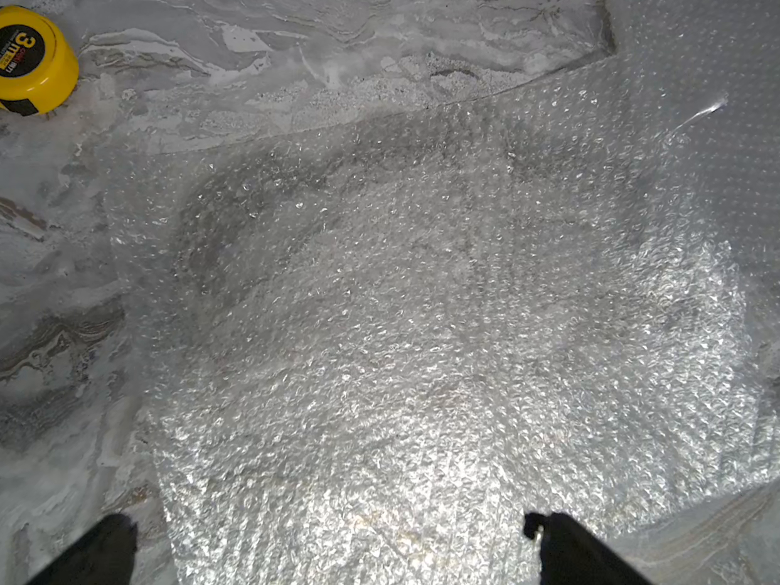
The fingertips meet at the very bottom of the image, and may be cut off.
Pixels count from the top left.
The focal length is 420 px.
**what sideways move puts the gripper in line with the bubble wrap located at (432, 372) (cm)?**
6.0 centimeters right

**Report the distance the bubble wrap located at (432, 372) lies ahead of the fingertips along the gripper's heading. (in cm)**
about 16.9 centimeters

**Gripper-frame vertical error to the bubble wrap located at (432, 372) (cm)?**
7.5 centimeters down

